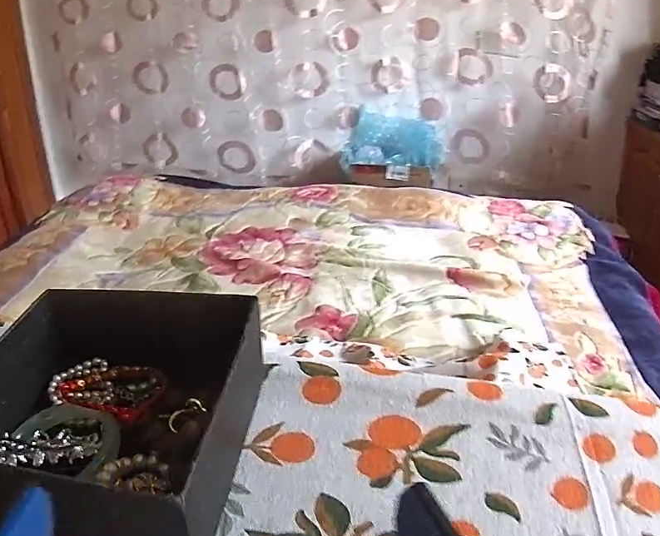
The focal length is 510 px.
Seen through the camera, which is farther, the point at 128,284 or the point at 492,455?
the point at 128,284

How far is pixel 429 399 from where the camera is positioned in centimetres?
26.9

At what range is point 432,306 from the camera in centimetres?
89.1

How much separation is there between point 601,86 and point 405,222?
4.036 ft

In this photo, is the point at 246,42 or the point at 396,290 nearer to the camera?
the point at 396,290

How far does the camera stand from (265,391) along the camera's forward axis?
0.273 m

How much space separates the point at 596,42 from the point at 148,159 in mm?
1917

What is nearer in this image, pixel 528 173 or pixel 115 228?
pixel 115 228

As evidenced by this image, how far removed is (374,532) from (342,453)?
0.048m

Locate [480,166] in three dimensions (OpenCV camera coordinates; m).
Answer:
(0.603, -0.409, 1.952)

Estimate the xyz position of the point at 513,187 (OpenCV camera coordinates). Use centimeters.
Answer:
(74.2, -33.7, 195.5)

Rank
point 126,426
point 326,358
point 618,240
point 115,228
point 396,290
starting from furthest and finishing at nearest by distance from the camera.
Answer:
1. point 618,240
2. point 115,228
3. point 396,290
4. point 326,358
5. point 126,426

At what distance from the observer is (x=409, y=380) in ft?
0.923

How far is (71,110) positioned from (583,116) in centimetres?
211.9

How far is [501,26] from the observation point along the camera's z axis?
171.5cm

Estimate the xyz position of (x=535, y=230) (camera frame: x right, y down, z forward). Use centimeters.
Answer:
(51.4, -10.6, 120.7)

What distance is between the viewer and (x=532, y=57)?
1740 mm

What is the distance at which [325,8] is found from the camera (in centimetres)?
177.6

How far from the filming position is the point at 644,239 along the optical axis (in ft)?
5.580

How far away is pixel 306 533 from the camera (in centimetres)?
19.5

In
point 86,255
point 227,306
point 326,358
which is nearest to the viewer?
point 227,306

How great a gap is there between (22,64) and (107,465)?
2249mm

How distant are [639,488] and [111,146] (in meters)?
2.246
